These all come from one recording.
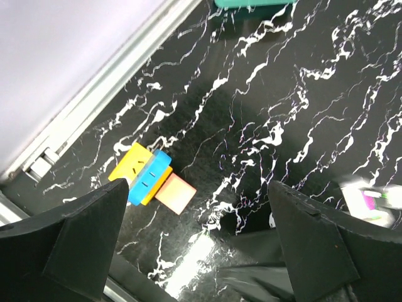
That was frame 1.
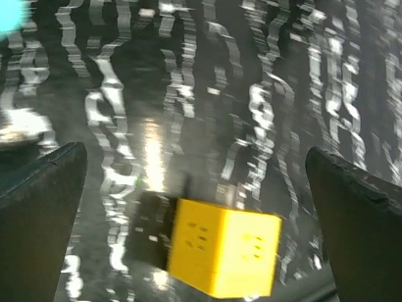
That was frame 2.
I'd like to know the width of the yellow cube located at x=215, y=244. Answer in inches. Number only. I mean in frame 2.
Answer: 3.2
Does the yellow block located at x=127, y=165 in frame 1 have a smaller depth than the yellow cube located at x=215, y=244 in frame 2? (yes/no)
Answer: No
